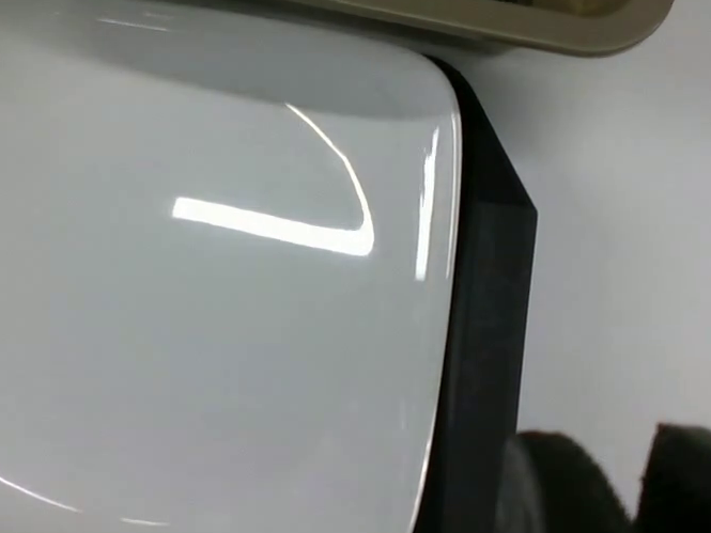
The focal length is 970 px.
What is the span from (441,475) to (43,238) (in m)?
0.187

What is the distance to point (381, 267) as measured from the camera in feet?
1.322

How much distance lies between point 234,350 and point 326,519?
0.249 ft

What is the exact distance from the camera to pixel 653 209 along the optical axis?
0.450 metres

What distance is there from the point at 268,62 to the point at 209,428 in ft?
0.516

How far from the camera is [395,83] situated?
41.5cm

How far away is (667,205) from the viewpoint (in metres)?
0.451

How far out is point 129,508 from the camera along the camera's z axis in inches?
14.88

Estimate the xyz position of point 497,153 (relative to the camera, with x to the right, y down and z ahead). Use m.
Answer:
(0.059, -0.048, 0.416)

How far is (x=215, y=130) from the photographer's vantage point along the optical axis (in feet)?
1.350

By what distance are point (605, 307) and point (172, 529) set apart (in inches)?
8.24

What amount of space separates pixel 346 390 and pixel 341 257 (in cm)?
5.5

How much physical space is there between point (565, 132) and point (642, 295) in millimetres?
80

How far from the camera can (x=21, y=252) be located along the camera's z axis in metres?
0.389

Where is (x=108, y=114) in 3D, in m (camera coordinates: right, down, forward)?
(-0.105, -0.065, 0.405)

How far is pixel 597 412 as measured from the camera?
1.416ft

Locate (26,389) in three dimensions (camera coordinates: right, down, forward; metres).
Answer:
(-0.132, 0.050, 0.379)

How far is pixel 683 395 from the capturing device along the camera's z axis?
0.438 meters

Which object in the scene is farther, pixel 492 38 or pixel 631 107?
pixel 631 107

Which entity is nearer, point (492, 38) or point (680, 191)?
point (492, 38)
